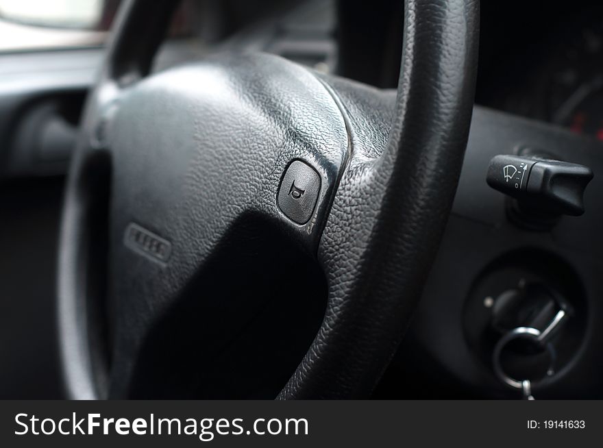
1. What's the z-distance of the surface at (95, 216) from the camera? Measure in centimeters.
I'd estimate 65.6 cm.
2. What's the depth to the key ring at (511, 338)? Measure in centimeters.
51.3 cm from the camera.
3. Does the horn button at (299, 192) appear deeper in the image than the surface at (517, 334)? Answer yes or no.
No.
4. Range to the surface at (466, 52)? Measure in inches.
Close to 15.9 in.
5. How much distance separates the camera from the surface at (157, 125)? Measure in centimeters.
Estimated at 55.5 cm.
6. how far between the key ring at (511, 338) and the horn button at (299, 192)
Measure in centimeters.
Best guess: 14.1 cm.
